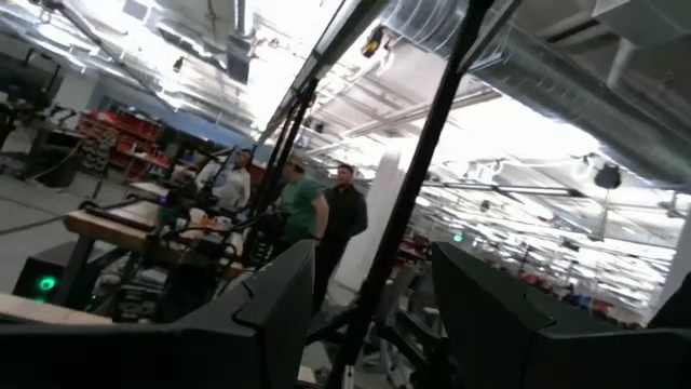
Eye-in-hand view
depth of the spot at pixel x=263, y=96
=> Roughly 5.28 m.
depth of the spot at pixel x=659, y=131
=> Roughly 2.89 m.
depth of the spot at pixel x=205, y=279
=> Roughly 0.56 m.
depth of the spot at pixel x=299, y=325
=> Roughly 0.08 m.
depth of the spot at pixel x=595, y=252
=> Roughly 4.59 m.
